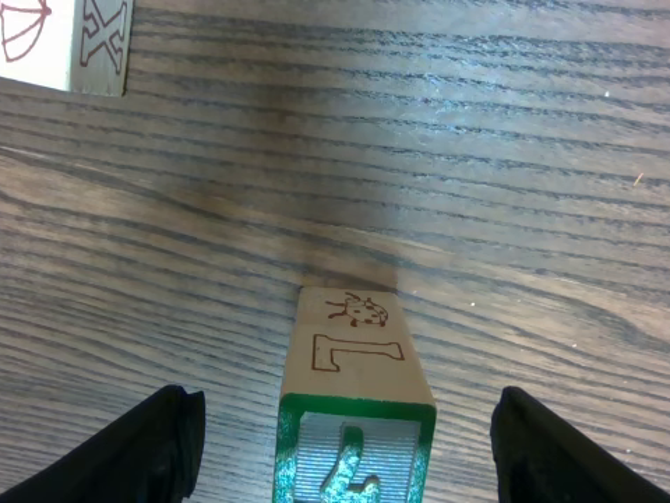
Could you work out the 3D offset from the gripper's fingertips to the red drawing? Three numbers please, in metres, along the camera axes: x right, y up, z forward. -0.062, 0.077, -0.002
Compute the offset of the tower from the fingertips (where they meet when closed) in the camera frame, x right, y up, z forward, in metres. 0.005, 0.010, -0.002
